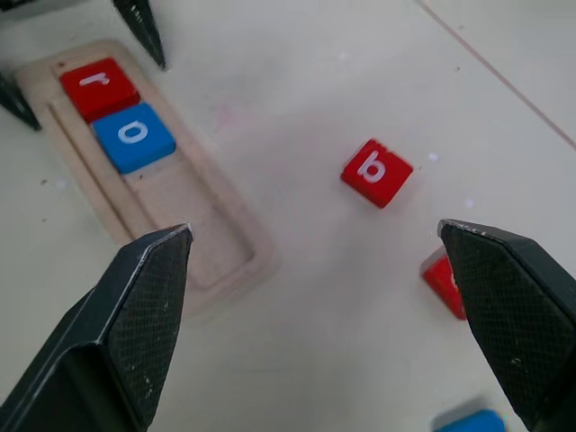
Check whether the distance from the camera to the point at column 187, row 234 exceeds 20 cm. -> no
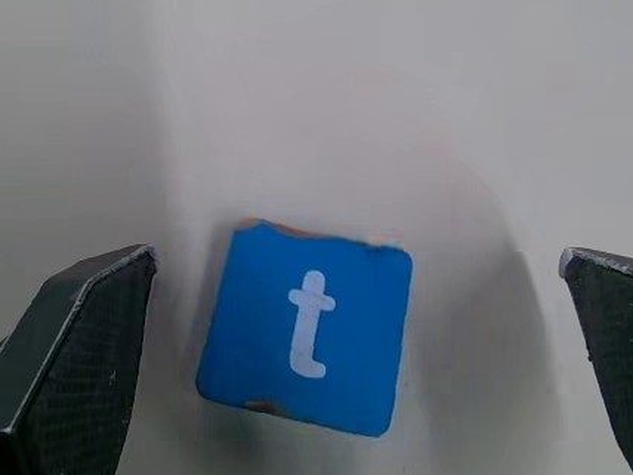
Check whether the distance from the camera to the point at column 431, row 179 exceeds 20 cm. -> no
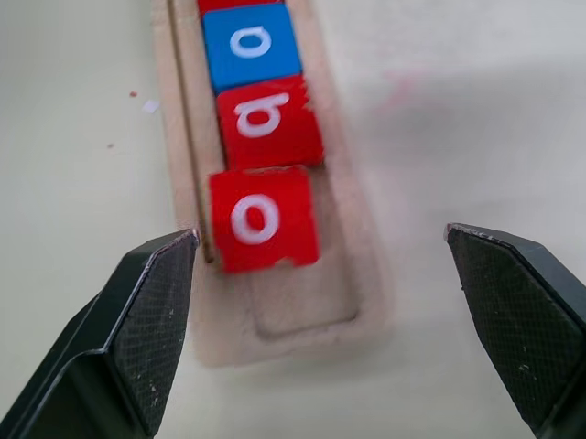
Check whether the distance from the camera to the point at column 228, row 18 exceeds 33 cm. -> no
